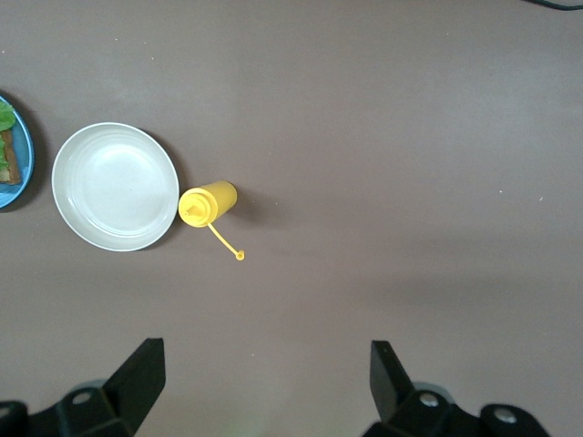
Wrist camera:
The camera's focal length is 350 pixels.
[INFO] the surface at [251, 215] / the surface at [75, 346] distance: 0.399 metres
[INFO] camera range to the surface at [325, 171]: 0.546 metres
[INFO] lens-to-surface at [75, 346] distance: 0.617 metres
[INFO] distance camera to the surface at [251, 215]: 0.562 metres
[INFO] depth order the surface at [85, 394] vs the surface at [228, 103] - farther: the surface at [228, 103]
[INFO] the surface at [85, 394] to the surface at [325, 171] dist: 0.470 metres
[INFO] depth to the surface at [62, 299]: 0.601 metres
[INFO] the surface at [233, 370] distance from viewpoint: 0.617 metres
